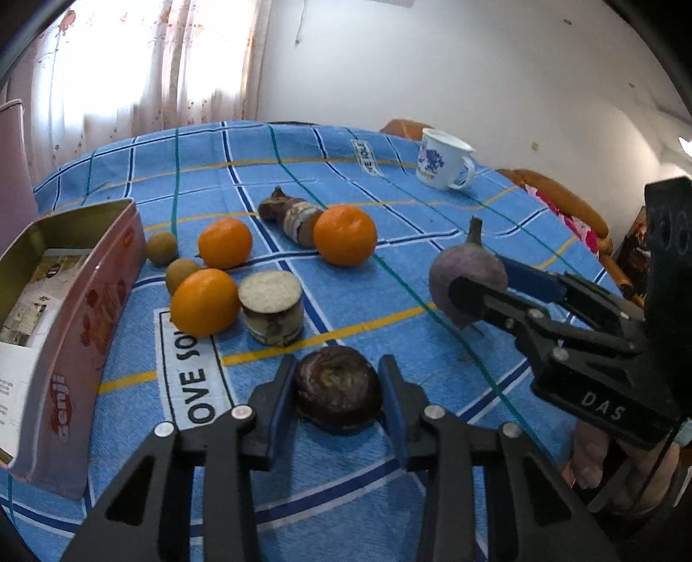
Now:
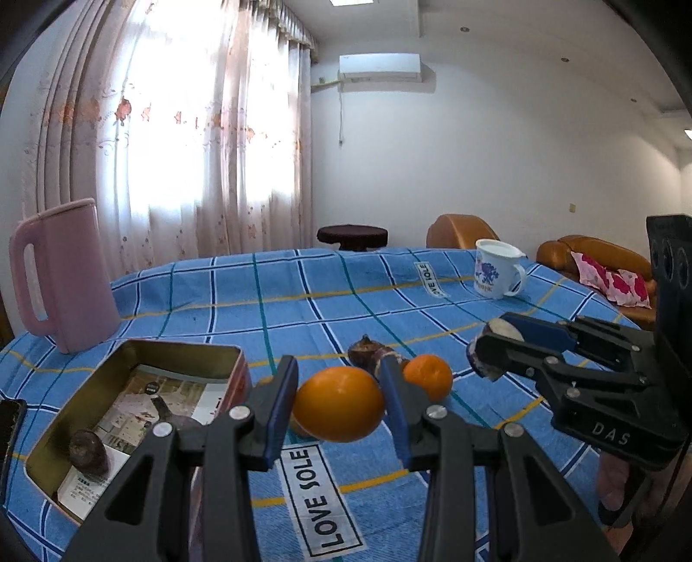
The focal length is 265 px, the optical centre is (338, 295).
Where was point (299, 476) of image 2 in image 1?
[178, 343]
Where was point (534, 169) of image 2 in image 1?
[502, 100]
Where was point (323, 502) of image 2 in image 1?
[201, 378]
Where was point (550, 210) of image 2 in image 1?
[510, 141]
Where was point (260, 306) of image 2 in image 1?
[176, 176]
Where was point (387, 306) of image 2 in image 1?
[314, 175]
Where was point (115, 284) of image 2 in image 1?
[38, 186]
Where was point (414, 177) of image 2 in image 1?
[371, 82]
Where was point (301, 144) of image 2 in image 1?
[254, 41]
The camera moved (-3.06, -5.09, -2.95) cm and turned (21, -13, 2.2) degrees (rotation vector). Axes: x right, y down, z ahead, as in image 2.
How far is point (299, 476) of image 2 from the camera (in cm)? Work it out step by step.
Match in image 1: (178, 343)
Lens distortion: too large to triangulate
Depth ≈ 15.2 cm
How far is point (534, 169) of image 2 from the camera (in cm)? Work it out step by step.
Match in image 1: (502, 100)
Lens distortion: too large to triangulate
Depth ≈ 192.3 cm
